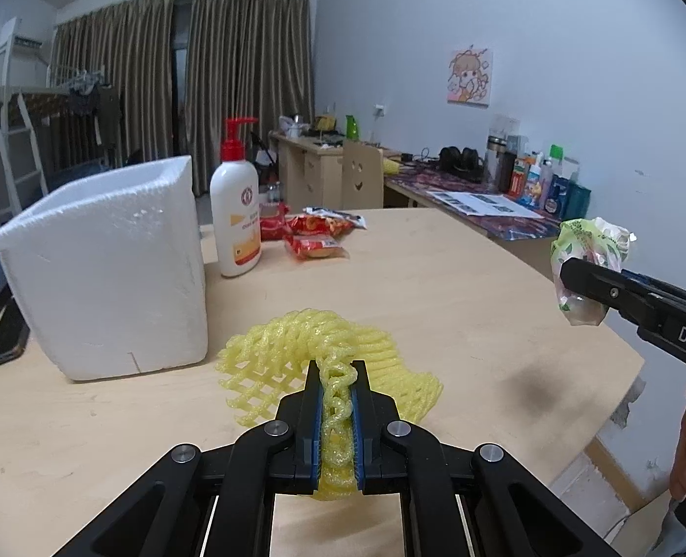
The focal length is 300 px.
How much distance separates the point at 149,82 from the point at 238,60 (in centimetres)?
105.3

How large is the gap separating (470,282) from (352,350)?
0.34 meters

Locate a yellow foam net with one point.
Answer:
[333,347]

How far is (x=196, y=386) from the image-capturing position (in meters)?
0.22

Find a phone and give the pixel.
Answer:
[6, 338]

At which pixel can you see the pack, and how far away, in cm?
(583, 254), 13.8 cm

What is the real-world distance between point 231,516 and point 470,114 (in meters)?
1.58

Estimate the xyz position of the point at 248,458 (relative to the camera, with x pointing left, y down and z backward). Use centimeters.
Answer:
(2.3, 4.4, -6.3)

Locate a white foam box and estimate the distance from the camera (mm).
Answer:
(107, 264), 166 mm

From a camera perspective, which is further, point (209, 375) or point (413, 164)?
point (413, 164)

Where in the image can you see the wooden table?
(456,284)

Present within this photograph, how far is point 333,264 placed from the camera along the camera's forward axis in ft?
1.38

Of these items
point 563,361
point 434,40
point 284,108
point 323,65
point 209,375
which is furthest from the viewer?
point 284,108

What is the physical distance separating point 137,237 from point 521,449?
32.9 cm

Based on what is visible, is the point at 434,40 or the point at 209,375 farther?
the point at 434,40

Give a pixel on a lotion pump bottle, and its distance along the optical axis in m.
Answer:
(234, 215), 0.338 m

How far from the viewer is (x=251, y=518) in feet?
0.14

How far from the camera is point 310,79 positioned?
303.9 centimetres

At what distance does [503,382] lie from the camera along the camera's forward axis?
0.25 m

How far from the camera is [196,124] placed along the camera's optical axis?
2814mm

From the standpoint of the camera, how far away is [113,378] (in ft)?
0.69

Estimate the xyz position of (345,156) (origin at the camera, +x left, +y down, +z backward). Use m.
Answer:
(-0.013, -0.513, -1.196)

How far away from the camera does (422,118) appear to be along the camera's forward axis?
154.8cm
